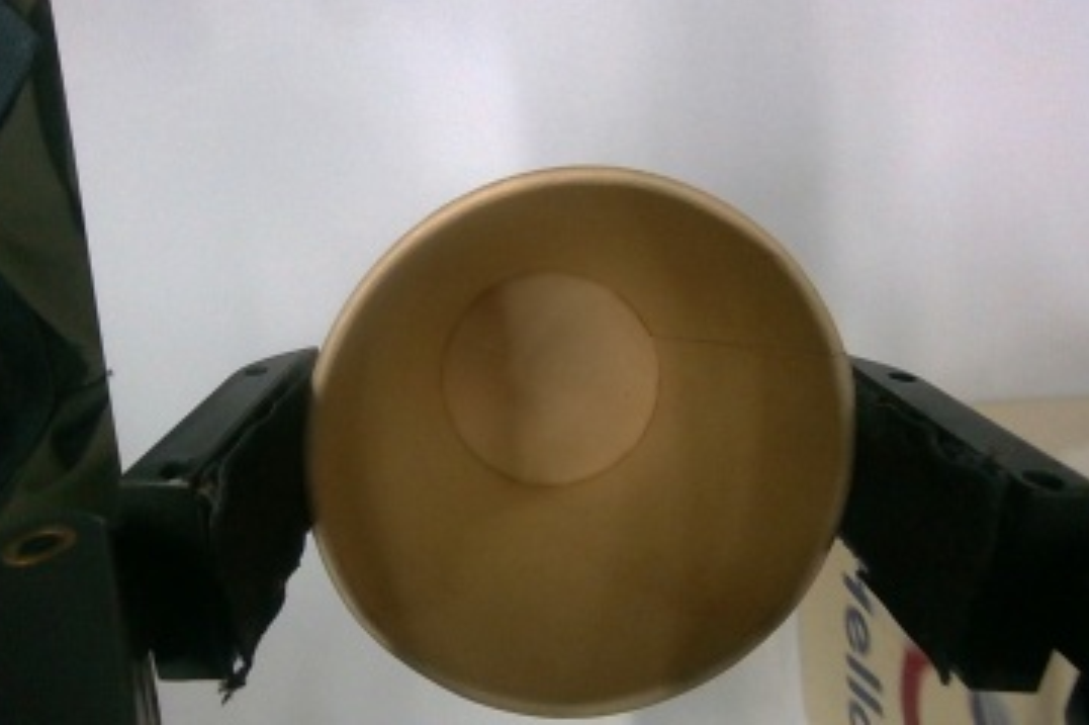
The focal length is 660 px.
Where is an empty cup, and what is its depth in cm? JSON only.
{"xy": [571, 453], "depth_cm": 16.3}
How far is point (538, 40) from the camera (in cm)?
24.3
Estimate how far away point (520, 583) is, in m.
0.108
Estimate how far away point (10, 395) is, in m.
0.305
